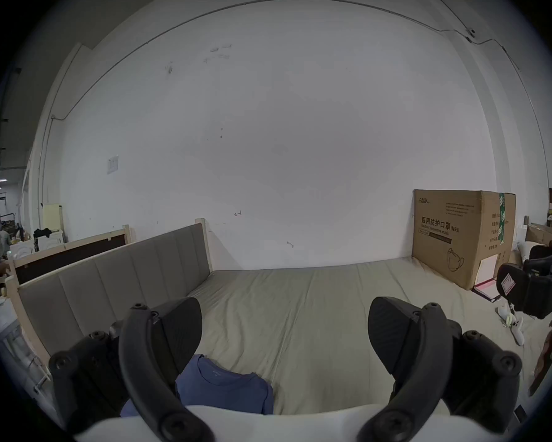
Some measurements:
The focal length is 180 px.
Seen from the camera, which is farther off, the olive bed sheet located at x=308, y=320 or the surface at x=401, y=198? surface at x=401, y=198
What depth would a depth sensor at the camera report for the surface at x=166, y=114 in cm? 111.0
What distance is there between the surface at x=307, y=208 and the olive bed sheet located at x=308, y=320 in cm? 67.9
Is the distance from the camera to the surface at x=210, y=111 smaller than the distance from the camera to the surface at x=338, y=346? No.
I'd like the distance from the camera to the surface at x=307, y=208. In cm, please. 109.9
From the camera, how far is the surface at x=241, y=121 in cm? 106.2
